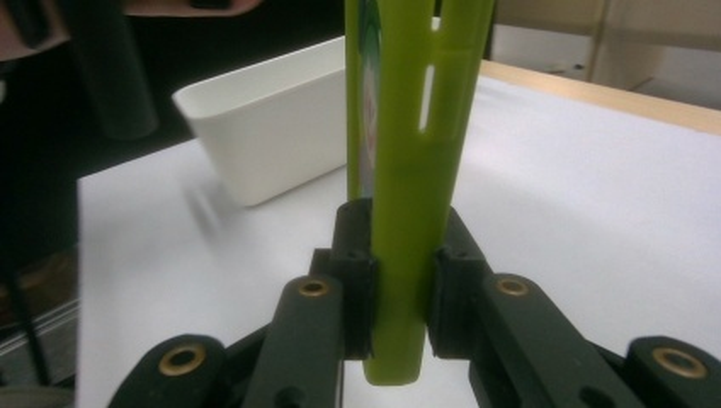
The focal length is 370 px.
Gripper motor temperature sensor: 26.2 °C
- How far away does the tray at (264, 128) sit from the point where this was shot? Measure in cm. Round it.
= 30
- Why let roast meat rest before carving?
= Resting helps the meat keep more of its juices when it is cut.
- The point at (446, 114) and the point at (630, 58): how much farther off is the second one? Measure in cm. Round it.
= 162
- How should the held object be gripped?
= Gently but firmly, keeping it upright.
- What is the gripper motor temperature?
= The gripper motor temperature is 26.2 °C.
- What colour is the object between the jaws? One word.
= Green
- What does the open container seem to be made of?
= It seems to be made of plastic.
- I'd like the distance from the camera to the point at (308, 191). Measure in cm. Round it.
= 34
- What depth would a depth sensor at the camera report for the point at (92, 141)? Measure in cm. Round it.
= 68
